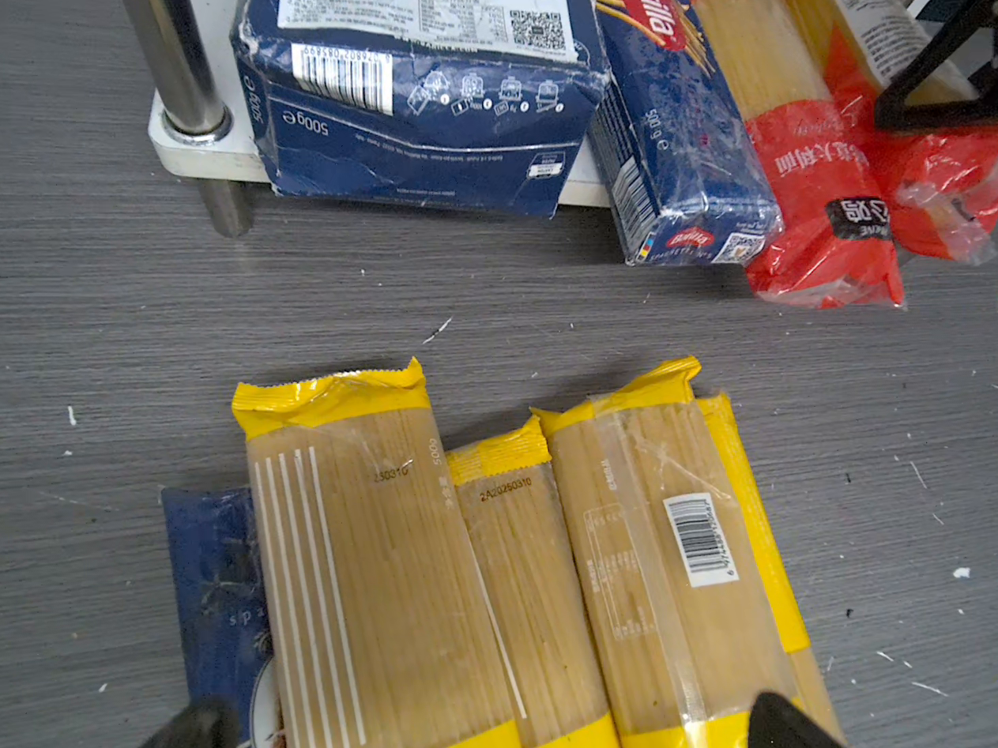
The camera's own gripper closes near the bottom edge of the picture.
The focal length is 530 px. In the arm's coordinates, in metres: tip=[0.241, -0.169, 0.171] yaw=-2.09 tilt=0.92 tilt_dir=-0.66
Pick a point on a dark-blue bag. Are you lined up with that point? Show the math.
Dark-blue bag: at (214, 579)
Spot straight below the gripper: (423, 712)
Error right in the image ≈ -0.086 m
Error up in the image ≈ 0.045 m
Image right, in the arm's axes = (cos(yaw), sin(yaw)) = (cos(-2.09), sin(-2.09)) = (-0.496, -0.868)
Image up, in the arm's axes = (-sin(yaw), cos(yaw)) = (0.868, -0.496)
Move = error right × image right + error up × image up = -0.086 × (-0.496, -0.868) + 0.045 × (0.868, -0.496) = (0.082, 0.052) m
Target = tip + move = (0.241, -0.169) + (0.082, 0.052) = (0.323, -0.117) m
Length of the move = √(0.082² + 0.052²) = 0.097 m
Lined up (within 0.02 m)? 0.097 ≥ 0.02, so no
